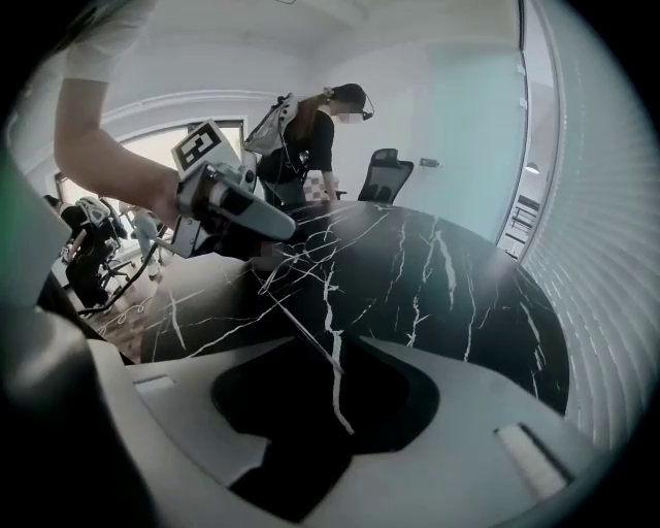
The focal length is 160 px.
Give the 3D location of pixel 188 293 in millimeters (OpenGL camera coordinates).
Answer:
(-192, -46, -166)

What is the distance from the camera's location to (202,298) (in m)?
0.16

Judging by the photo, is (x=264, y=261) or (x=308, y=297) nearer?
(x=308, y=297)

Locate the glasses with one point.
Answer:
(306, 332)

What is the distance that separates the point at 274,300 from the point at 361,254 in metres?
0.16

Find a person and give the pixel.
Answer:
(309, 144)

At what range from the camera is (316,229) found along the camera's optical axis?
35.3cm

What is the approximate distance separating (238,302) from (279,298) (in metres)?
0.05

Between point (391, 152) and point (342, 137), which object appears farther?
point (342, 137)

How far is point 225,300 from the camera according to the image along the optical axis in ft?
0.53

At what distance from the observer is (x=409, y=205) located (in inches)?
62.63

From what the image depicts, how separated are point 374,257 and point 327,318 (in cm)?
14.1

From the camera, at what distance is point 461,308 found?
148mm

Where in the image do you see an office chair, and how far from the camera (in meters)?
(383, 170), 1.384 meters

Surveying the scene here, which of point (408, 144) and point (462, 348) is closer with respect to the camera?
point (462, 348)

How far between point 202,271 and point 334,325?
222mm

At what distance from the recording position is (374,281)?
0.20 meters

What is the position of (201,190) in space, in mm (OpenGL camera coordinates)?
(-137, 75, -131)

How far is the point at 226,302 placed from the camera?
0.16 m

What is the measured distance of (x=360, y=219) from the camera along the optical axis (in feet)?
1.40
